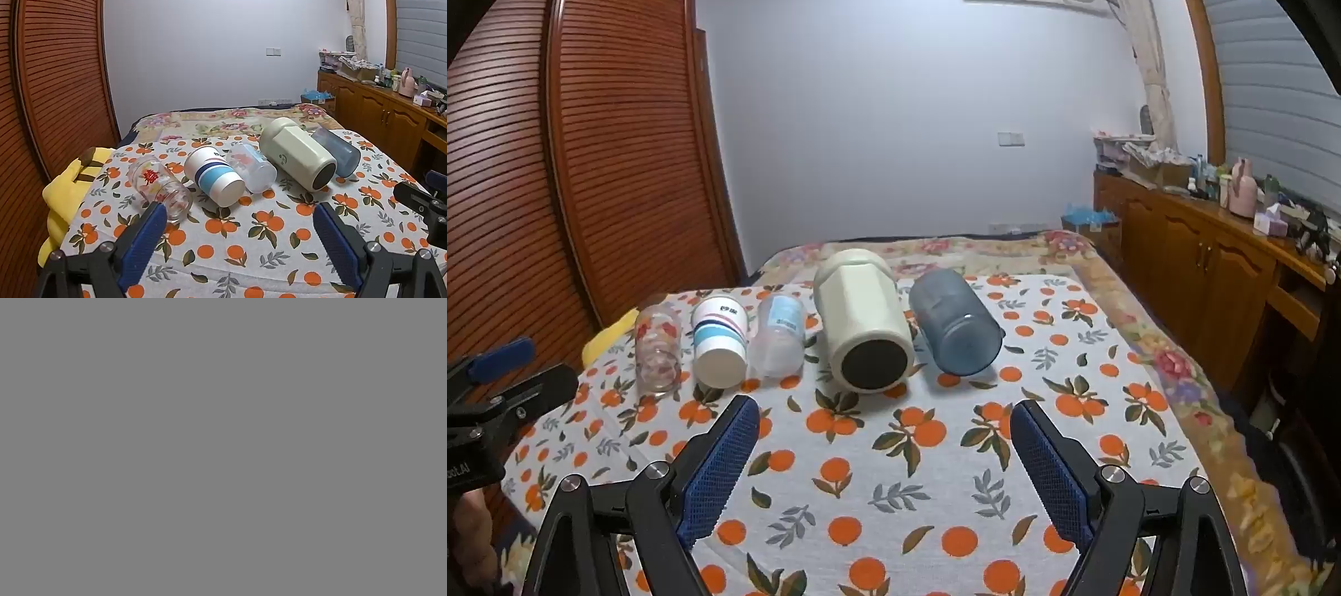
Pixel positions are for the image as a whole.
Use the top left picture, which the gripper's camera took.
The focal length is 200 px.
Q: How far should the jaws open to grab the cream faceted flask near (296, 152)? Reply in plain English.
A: Width-wise, the cream faceted flask near (296, 152) comes in at 7.4 centimetres.
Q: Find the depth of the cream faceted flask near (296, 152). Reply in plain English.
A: The cream faceted flask near (296, 152) is at a depth of 31.8 centimetres.
